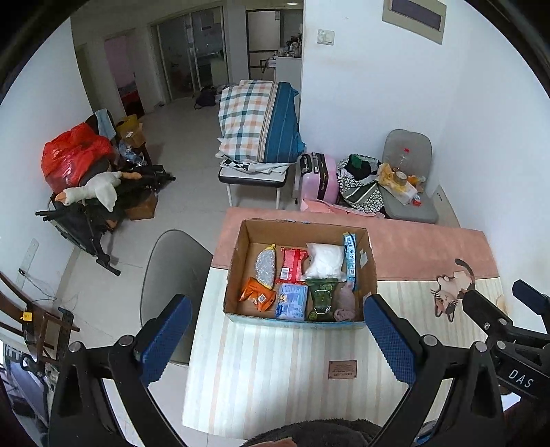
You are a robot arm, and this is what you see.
Which is farther out, the spot at (199,139) or the spot at (327,262)?
The spot at (199,139).

Kindly provide the distance between the spot at (241,230) and the spot at (249,122). Answer in cm.
Approx. 91.0 cm.

Say the depth of the spot at (153,161). Answer in cm.
Approx. 217.0 cm.

In this image, which is closer: the spot at (249,122) or the spot at (419,298)?
The spot at (419,298).

